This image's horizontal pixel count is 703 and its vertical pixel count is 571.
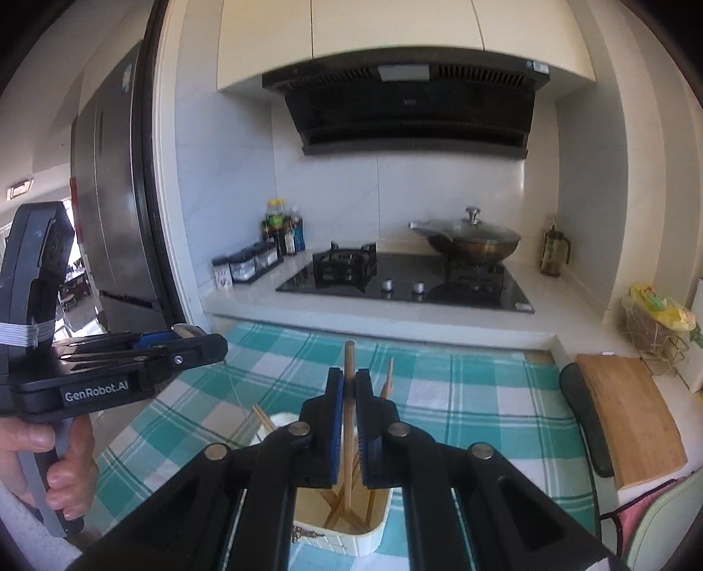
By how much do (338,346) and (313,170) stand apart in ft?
2.730

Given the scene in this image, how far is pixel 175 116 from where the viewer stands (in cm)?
53.9

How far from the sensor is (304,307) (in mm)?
703

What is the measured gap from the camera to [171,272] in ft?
2.303

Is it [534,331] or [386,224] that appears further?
[386,224]

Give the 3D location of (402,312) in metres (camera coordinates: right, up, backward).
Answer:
(0.137, -0.022, -0.652)

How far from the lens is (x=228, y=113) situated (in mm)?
750

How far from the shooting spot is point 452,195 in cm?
96.8

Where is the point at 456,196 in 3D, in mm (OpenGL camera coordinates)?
(442, 436, -964)

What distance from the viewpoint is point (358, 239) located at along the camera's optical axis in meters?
1.170

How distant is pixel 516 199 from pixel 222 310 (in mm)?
1177

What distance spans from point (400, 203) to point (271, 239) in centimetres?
55.5

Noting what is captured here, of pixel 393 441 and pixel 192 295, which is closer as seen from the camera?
pixel 393 441

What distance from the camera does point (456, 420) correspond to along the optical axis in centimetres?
41.4

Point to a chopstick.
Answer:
(348,422)

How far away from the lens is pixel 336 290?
0.780 metres

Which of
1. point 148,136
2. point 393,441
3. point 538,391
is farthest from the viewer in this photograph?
point 148,136

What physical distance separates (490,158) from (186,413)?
4.159ft
